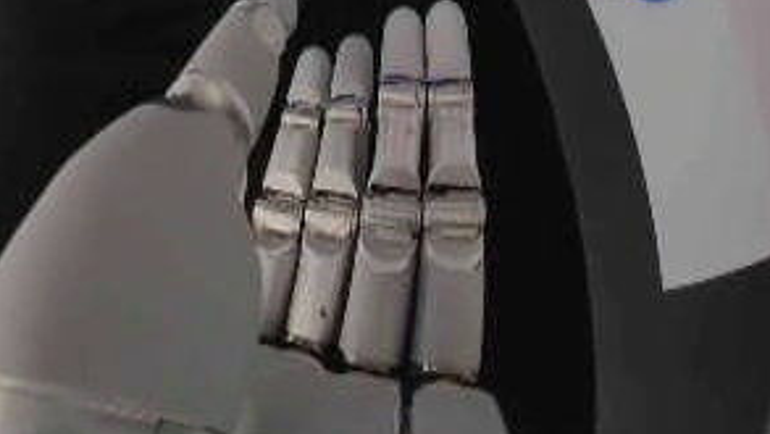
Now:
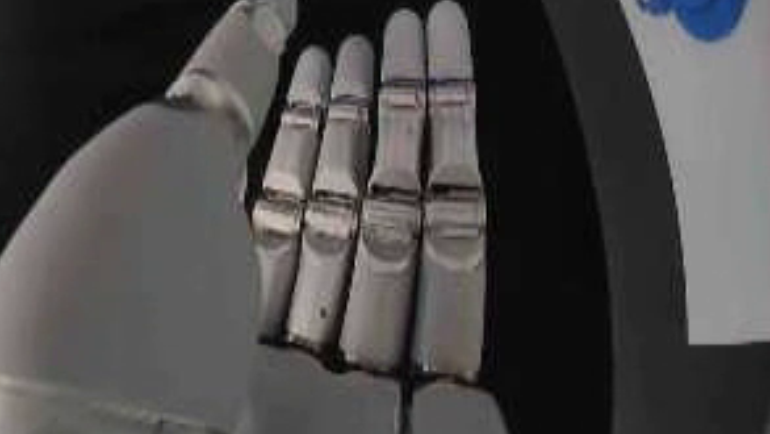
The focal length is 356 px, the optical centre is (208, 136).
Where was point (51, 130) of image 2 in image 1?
[45, 129]
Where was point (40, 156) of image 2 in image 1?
[34, 155]
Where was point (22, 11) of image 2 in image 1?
[17, 15]
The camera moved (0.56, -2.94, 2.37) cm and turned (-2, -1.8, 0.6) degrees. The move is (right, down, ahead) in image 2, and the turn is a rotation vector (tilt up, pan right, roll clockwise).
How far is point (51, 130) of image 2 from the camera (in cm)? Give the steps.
Same point in image 1: (45, 129)
Lens distortion: too large to triangulate
Depth: about 90.1 cm
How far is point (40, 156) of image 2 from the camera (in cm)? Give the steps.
Same point in image 1: (34, 155)
Lens distortion: too large to triangulate
Depth: about 89.7 cm
